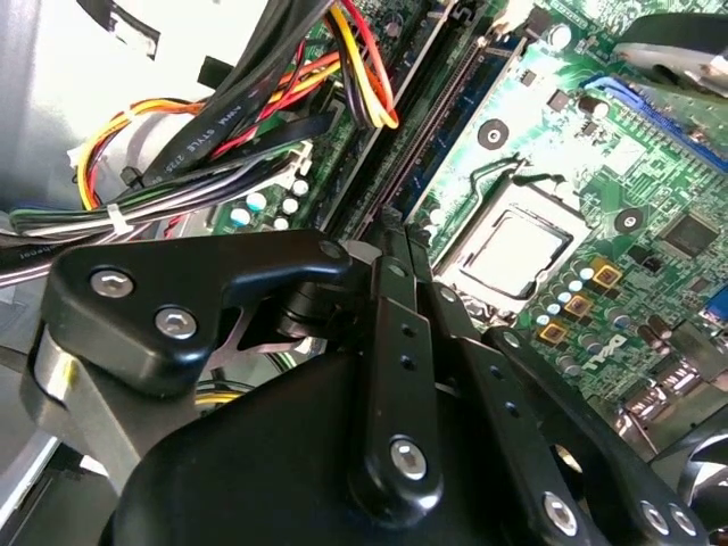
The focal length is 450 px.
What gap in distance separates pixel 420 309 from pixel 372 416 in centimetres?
5.9

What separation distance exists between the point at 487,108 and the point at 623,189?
0.228 feet

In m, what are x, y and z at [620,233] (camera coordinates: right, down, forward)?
(0.113, -0.016, 0.196)

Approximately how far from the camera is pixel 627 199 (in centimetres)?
18.8

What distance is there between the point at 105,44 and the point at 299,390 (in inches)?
6.50

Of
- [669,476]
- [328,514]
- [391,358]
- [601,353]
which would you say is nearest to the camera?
[328,514]

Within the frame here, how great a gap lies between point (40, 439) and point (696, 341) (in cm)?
27.3

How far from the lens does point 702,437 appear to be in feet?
0.617

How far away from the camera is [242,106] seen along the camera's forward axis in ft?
0.353

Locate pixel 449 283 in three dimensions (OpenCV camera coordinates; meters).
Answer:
(0.039, 0.006, 0.201)

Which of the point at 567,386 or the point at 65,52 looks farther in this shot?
the point at 65,52

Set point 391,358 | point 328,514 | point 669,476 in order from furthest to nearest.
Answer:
point 669,476
point 391,358
point 328,514

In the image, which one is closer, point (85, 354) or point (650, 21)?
point (85, 354)

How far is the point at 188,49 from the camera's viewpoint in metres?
0.115

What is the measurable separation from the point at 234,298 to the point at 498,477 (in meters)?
0.057

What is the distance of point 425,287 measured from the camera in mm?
130

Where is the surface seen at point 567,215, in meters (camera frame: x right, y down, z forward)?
(0.085, -0.023, 0.186)

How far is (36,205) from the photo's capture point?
20.1 centimetres

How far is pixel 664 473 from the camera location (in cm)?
19.4

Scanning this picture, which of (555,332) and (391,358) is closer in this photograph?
(391,358)

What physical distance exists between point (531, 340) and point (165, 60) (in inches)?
7.73

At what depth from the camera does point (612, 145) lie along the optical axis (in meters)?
0.176

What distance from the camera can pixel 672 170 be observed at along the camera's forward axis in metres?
0.182
